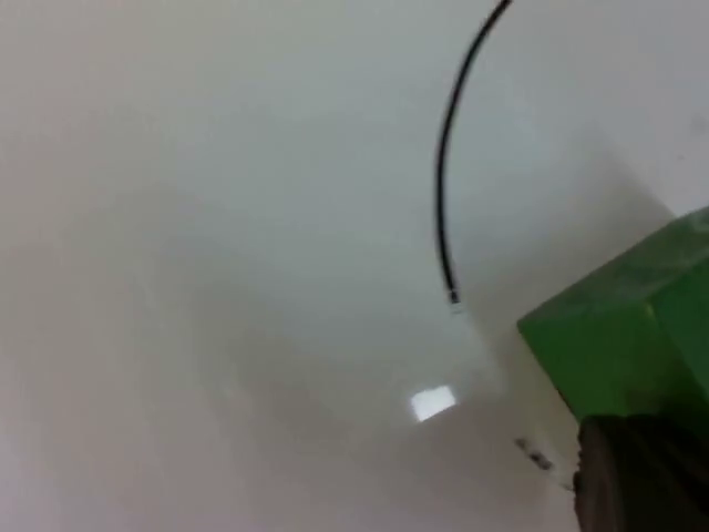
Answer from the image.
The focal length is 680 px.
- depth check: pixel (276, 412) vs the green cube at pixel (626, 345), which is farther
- pixel (276, 412)
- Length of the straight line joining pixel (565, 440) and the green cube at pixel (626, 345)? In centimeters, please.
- about 4.5 centimeters
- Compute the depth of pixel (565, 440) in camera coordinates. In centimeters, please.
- about 15.5 centimeters
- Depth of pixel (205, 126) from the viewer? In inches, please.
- about 6.1 inches
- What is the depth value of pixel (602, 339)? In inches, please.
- about 4.9 inches
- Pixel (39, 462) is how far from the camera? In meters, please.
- about 0.139 meters
